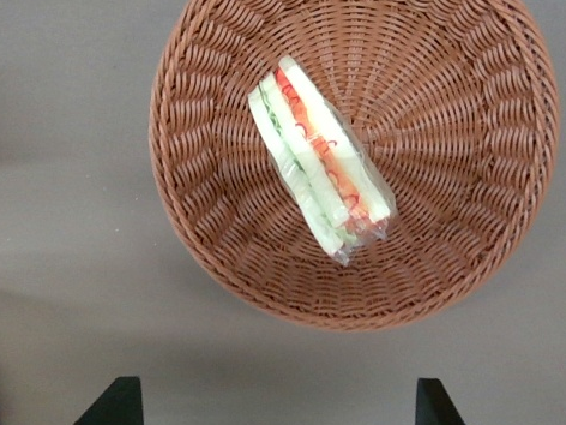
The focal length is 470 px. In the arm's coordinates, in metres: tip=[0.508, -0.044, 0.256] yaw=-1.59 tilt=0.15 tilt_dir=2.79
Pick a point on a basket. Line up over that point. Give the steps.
Basket: pixel (408, 31)
Spot straight below the gripper: (315, 208)
Gap right in the picture ≈ 0.071 m
Gap up in the picture ≈ 0.139 m
Picture right, in the arm's axes = (cos(yaw), sin(yaw)) = (cos(-1.59), sin(-1.59)) = (-0.019, -1.000)
Picture up, in the arm's axes = (-sin(yaw), cos(yaw)) = (1.000, -0.019)
Move = gap right × picture right + gap up × picture up = 0.071 × (-0.019, -1.000) + 0.139 × (1.000, -0.019) = (0.138, -0.074) m
Goal = tip + move = (0.508, -0.044) + (0.138, -0.074) = (0.646, -0.118) m
Distance to move = √(0.138² + (-0.074)²) = 0.157 m
Lined up before moving (within 0.02 m)? 0.157 ≥ 0.02, so no
